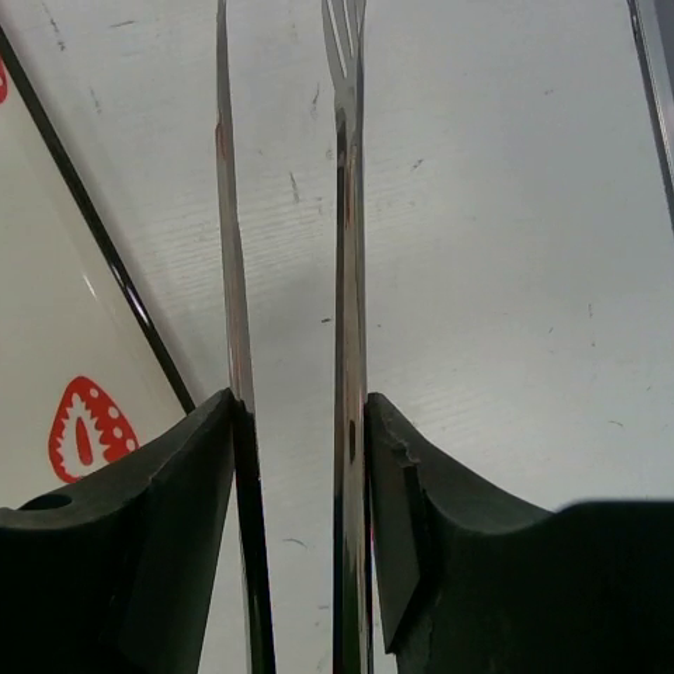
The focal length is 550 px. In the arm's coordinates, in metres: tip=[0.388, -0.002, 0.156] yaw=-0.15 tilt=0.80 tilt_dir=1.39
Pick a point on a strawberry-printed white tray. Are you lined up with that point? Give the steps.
Strawberry-printed white tray: pixel (21, 375)
Where the gripper would land if it went straight down: (300, 353)
Offset right in the picture ≈ -0.142 m
Offset up in the picture ≈ -0.011 m
Picture right, in the arm's axes = (cos(yaw), sin(yaw)) = (cos(-0.15), sin(-0.15)) = (0.989, -0.149)
Picture up, in the arm's axes = (-sin(yaw), cos(yaw)) = (0.149, 0.989)
Move = offset right · picture right + offset up · picture up = -0.142 · (0.989, -0.149) + (-0.011) · (0.149, 0.989) = (-0.142, 0.010) m
Goal = tip + move = (0.388, -0.002) + (-0.142, 0.010) = (0.246, 0.008) m
Length of the move = √((-0.142)² + 0.010²) = 0.142 m
Lined up (within 0.02 m)? 0.142 ≥ 0.02, so no
